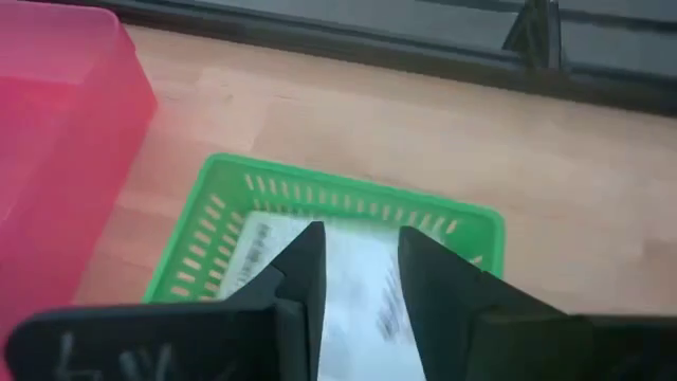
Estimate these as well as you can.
* **jaw tip to the pink bin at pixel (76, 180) distance:** 0.188m
